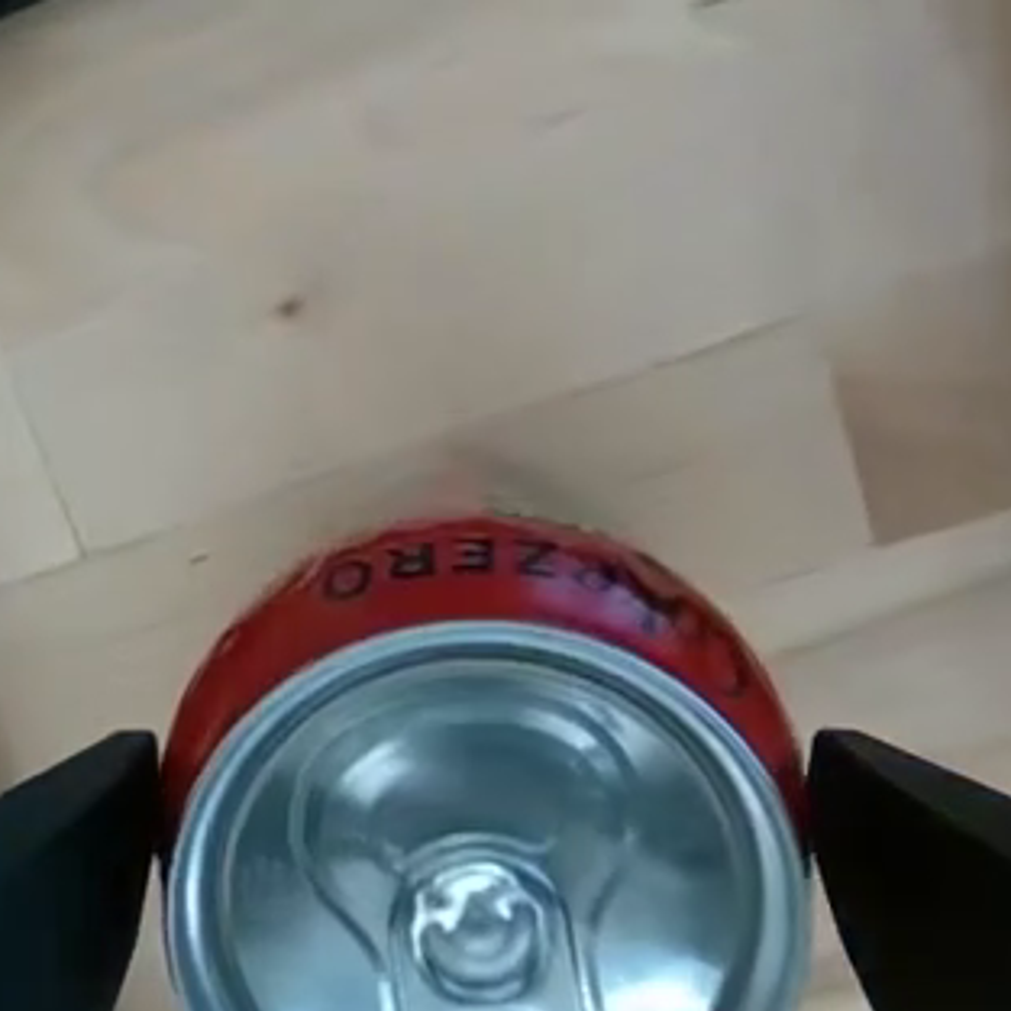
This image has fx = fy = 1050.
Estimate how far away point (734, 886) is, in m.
0.096
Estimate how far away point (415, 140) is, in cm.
19.0
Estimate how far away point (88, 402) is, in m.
0.205
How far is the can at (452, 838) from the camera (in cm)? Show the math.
Actual span ≈ 5.7 cm
Opposite edges: (176, 838), (796, 838)
Span in pixels = 796 − 176 = 620 px
Distance from the camera = focal length × actual span / span in pixels = 1050 × 5.7 / 620 = 9.7 cm
